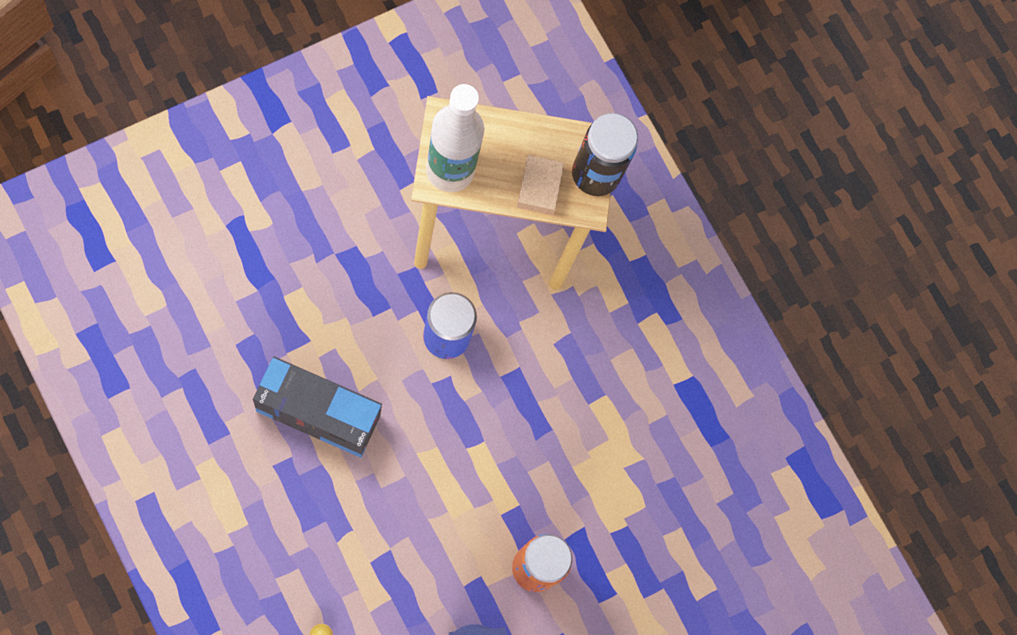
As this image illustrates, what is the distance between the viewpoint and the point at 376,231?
2.19 metres

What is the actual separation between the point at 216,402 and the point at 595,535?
0.55 meters

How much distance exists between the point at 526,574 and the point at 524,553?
0.03m

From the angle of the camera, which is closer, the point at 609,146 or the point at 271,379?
the point at 609,146

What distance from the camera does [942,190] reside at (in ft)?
10.19

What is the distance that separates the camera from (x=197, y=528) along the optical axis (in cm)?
206.6

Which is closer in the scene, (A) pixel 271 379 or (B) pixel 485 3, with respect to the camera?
(A) pixel 271 379

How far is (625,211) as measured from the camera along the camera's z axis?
7.349ft

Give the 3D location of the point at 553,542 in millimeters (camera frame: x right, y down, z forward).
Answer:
(57, 286, 1966)

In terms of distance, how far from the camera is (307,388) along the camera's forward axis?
2.04 meters

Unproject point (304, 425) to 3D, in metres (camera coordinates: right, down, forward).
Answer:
(-0.270, 0.143, 2.048)

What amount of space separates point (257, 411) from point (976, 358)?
1.56m

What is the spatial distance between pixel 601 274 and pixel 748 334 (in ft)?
0.74

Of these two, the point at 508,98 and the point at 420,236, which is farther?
the point at 508,98

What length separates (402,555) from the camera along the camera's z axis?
208.5cm

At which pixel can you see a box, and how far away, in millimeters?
(317,406), 2032 millimeters

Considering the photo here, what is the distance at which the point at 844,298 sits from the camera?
3027 mm

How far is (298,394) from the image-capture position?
203.4cm
